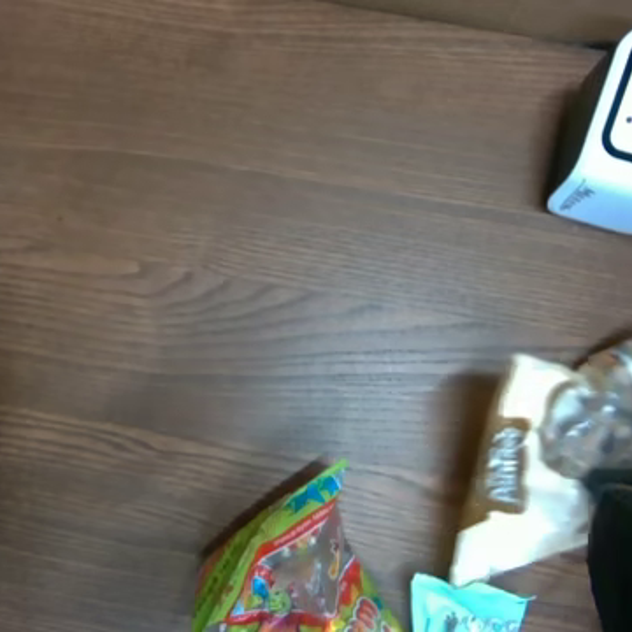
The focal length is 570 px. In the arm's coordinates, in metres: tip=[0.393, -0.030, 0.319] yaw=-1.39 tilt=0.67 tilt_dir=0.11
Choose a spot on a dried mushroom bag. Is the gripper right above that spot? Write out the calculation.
Dried mushroom bag: at (620, 413)
Spot straight below the gripper: (254, 456)
Gap right in the image ≈ 0.257 m
Gap up in the image ≈ 0.031 m
Image right, in the arm's axes = (cos(yaw), sin(yaw)) = (cos(-1.39), sin(-1.39)) = (0.180, -0.984)
Image up, in the arm's axes = (-sin(yaw), cos(yaw)) = (0.984, 0.180)
Move = gap right × image right + gap up × image up = 0.257 × (0.180, -0.984) + 0.031 × (0.984, 0.180) = (0.077, -0.247) m
New position = tip + move = (0.393, -0.030) + (0.077, -0.247) = (0.470, -0.277) m
Distance to move = √(0.077² + (-0.247)²) = 0.259 m
Lined up (within 0.02 m)? 0.259 ≥ 0.02, so no
